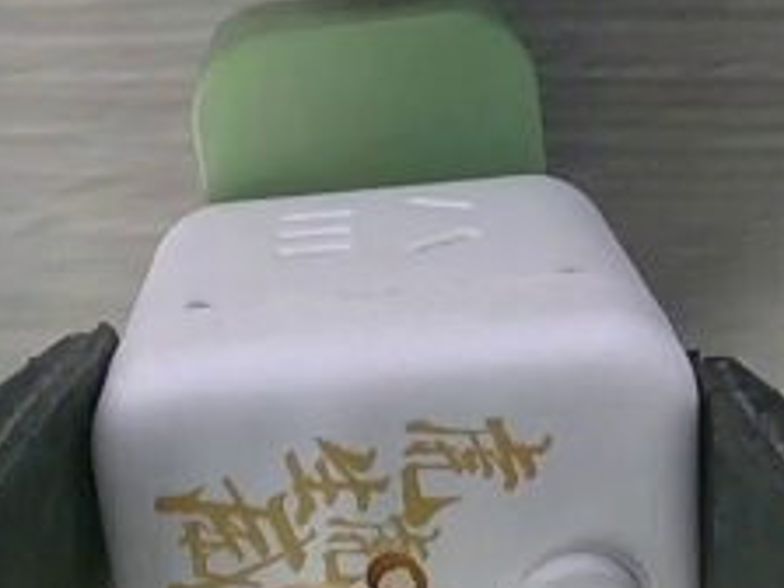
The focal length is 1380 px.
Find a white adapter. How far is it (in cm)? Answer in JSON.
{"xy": [400, 425], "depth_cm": 12.3}
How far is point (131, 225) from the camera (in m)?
0.25
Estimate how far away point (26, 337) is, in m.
0.27
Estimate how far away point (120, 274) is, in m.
0.26
